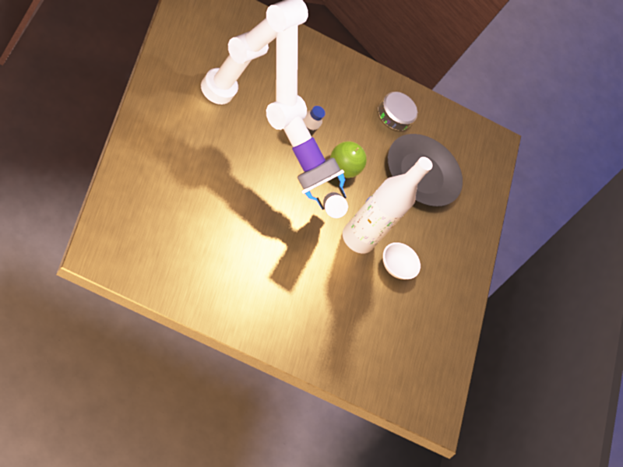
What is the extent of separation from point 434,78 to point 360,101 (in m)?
0.963

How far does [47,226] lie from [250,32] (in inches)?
34.93

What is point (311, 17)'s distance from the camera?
570.3 centimetres

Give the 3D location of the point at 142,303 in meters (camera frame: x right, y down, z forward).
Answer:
(-0.333, 0.138, 4.151)

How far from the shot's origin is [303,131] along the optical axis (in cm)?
433.9

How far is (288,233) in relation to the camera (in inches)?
173.44

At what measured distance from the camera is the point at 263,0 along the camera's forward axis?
5.657 metres

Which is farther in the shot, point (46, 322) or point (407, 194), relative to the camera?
point (46, 322)

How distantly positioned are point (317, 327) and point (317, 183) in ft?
0.974

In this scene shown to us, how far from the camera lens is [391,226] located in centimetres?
439.2

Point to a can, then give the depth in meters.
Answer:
(397, 110), 4.676 meters

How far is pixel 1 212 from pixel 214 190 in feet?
2.512

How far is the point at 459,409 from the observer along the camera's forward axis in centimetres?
436.8

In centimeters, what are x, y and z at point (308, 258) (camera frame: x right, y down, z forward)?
(-0.6, 5.1, 439.6)

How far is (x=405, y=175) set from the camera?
429.8 cm

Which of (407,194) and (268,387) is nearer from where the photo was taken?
(407,194)

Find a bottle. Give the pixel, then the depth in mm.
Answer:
(384, 208), 4339 mm

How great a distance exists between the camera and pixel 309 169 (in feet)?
14.248
